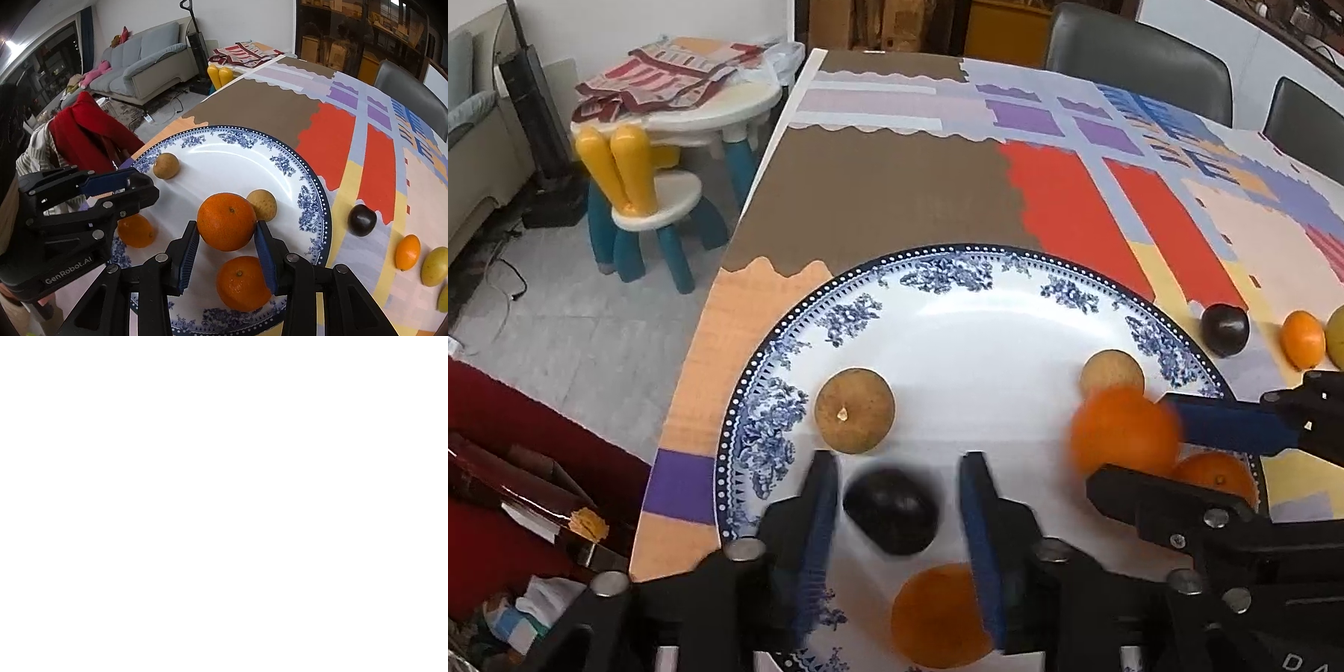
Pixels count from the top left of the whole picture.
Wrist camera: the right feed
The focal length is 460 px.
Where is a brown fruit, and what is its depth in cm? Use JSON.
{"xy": [853, 410], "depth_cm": 14.4}
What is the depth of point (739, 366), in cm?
17.6
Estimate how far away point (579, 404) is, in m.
0.928
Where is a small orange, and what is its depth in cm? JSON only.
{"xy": [942, 614], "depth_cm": 10.3}
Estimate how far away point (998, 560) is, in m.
0.077
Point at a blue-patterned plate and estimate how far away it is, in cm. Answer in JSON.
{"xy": [957, 275], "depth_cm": 20.9}
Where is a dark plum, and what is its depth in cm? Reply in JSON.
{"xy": [893, 510], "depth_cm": 10.4}
